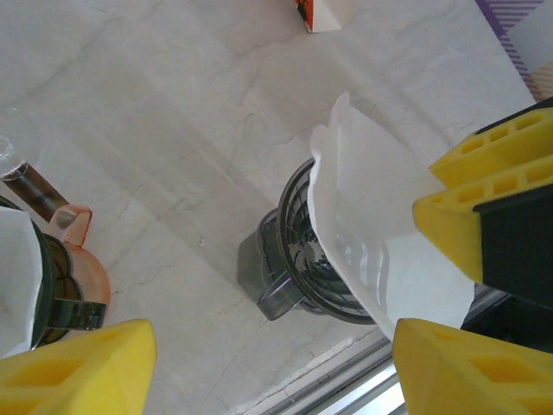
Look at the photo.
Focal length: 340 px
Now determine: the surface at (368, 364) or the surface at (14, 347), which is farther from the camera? The surface at (368, 364)
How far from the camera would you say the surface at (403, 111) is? 46.4 cm
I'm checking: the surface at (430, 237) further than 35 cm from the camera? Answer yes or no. No
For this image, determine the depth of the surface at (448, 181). 16.5 cm
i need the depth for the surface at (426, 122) 47.2 cm
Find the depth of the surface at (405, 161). 15.8 cm
